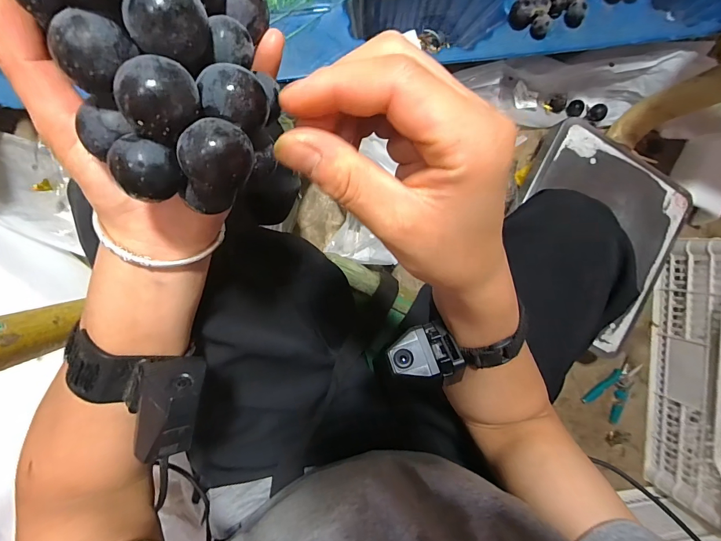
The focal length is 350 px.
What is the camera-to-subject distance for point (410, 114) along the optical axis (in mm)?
122

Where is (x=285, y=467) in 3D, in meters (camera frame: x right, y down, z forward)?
(-0.076, 0.199, 0.358)

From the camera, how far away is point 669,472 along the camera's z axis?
2.372ft

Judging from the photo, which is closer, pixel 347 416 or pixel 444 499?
pixel 444 499

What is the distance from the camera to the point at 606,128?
0.666 metres

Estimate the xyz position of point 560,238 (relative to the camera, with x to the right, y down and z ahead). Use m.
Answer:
(0.208, -0.033, 0.367)

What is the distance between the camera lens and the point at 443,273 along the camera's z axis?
6.29 inches

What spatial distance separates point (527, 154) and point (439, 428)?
1.725ft

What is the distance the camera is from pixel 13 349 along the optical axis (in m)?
0.297

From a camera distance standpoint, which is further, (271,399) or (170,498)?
(170,498)

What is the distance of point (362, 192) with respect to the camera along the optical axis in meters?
0.139

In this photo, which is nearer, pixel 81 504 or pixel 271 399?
pixel 81 504

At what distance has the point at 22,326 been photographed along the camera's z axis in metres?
0.308

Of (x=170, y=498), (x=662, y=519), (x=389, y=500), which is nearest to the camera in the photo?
(x=389, y=500)

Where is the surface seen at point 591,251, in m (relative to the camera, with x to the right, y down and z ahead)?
(0.232, -0.019, 0.355)

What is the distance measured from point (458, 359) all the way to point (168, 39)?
0.219m

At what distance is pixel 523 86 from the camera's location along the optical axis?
2.073ft

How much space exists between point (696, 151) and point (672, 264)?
22.3 cm

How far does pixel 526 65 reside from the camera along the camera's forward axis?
58.9cm

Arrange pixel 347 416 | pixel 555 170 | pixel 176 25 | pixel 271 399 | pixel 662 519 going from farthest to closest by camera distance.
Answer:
pixel 662 519
pixel 555 170
pixel 347 416
pixel 271 399
pixel 176 25

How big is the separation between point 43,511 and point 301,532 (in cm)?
16.9

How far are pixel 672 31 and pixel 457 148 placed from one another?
678 mm

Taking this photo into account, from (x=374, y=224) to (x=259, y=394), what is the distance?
10.16 inches
